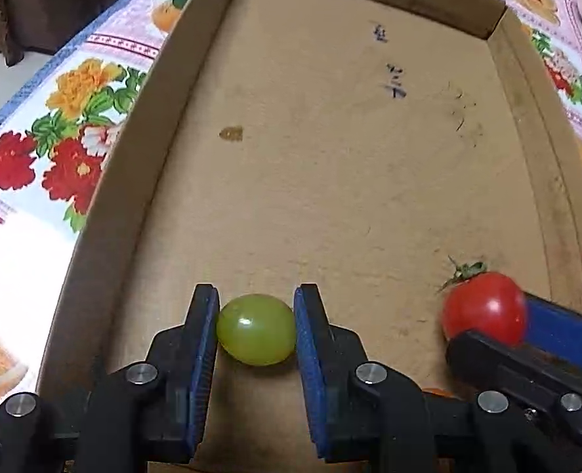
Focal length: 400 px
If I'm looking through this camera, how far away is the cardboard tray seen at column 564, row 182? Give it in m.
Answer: 0.179
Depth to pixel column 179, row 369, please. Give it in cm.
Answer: 8.4
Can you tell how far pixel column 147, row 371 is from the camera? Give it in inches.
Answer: 3.1
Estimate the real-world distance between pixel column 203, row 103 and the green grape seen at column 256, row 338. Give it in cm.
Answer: 11.8
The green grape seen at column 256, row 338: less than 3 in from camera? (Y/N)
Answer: N
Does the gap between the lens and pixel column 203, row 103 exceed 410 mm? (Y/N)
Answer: N
